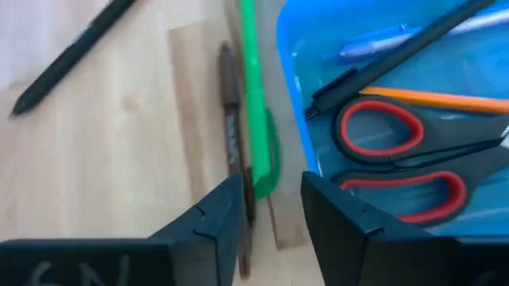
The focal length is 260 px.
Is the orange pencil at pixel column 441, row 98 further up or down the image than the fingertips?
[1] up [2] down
1
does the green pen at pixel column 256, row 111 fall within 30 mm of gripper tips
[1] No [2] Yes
1
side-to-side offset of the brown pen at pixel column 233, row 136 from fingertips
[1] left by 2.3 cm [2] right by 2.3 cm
1
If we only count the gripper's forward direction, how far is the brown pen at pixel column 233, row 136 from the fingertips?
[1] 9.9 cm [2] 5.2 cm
2
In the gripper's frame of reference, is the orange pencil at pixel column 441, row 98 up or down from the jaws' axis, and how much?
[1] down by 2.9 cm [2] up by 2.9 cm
2
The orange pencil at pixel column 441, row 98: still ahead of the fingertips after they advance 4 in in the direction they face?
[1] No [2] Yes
1
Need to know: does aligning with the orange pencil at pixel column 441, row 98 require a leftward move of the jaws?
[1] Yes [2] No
2
